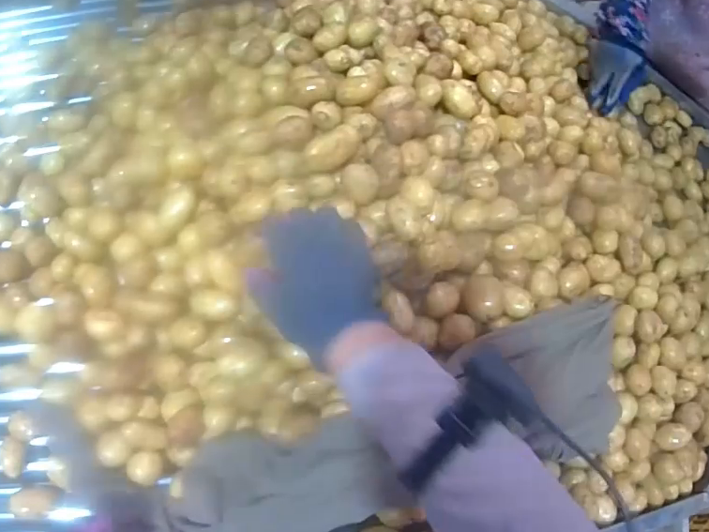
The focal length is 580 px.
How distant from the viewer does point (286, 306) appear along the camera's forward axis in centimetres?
44.1

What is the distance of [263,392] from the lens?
56.9 cm

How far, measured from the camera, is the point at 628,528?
0.596 meters

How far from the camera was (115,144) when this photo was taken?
2.121 ft

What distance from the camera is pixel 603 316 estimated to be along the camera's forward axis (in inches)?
23.01

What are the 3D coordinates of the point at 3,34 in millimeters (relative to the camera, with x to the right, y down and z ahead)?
(-546, -393, 756)

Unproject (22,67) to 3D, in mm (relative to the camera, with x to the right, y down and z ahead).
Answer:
(-471, -305, 708)

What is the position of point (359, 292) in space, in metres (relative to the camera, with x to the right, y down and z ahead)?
(0.004, 0.020, 0.433)

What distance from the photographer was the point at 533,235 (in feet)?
2.116

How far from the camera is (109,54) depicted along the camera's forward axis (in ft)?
2.379

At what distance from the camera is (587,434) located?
0.583 metres

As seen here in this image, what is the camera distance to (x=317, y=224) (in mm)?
463
